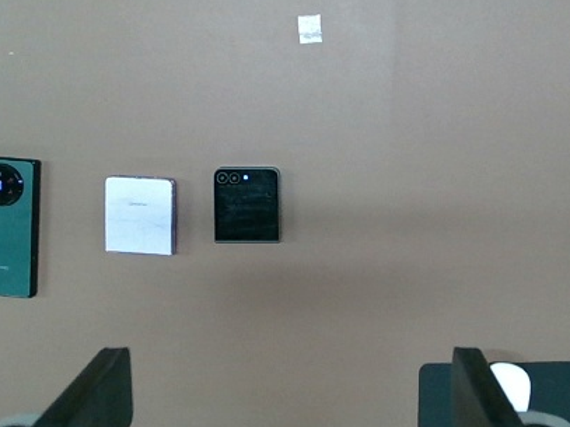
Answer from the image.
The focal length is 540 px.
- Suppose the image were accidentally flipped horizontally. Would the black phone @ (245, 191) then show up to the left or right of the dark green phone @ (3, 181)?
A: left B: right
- A: left
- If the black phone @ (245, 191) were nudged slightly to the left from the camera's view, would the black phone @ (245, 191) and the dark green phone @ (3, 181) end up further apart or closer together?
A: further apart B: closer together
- B: closer together
